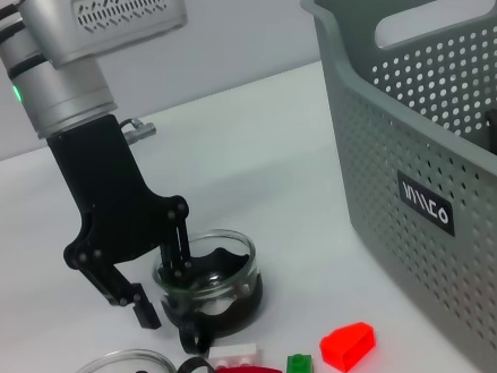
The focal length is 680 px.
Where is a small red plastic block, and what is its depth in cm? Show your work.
Pixel: (346, 345)
Endpoints: (328, 363), (366, 324)
Size in pixels = √((366 − 328)² + (363 − 324)²) = 54 px
Physical size ≈ 3.6 cm
Depth = focal length × physical size / size in pixels = 680 × 3.6 / 54 = 45.3 cm
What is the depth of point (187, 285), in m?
0.491
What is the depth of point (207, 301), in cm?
47.6
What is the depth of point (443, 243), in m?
0.400
